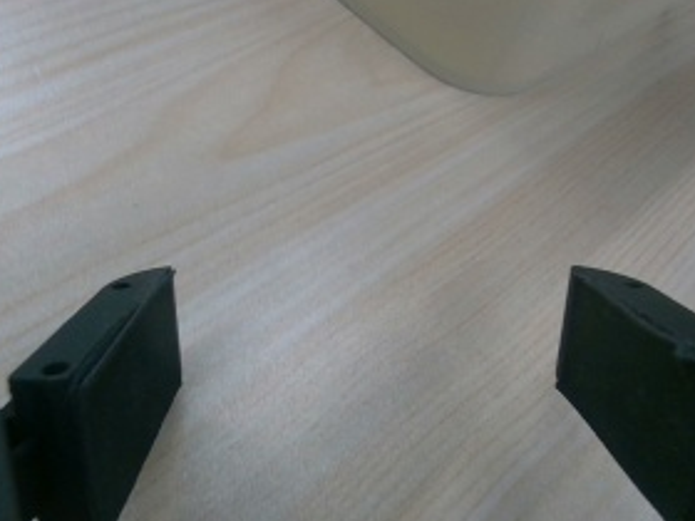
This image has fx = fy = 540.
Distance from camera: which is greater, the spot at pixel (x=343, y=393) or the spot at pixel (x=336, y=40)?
spot at pixel (x=336, y=40)
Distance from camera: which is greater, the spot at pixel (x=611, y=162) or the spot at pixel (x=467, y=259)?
spot at pixel (x=611, y=162)
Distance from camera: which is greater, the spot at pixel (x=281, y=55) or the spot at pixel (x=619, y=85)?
spot at pixel (x=619, y=85)
